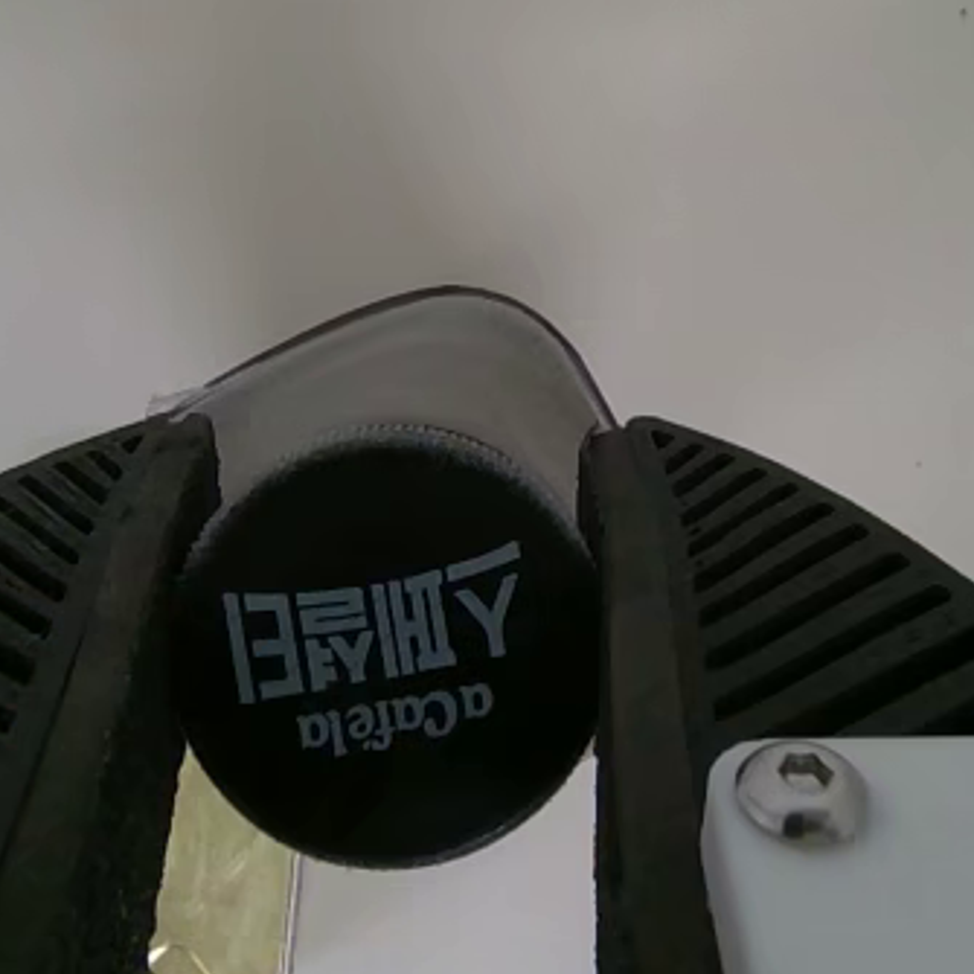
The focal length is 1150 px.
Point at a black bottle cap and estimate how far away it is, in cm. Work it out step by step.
Pixel: (388, 612)
Edge pixels: (385, 428), (385, 864)
Size in pixels = 864 - 428 = 436 px
Real size ≈ 3.7 cm
Distance = focal length · real size / size in pixels = 1150 · 3.7 / 436 = 9.8 cm
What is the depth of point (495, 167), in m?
0.265
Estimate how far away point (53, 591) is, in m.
0.091
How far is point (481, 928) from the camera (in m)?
0.266
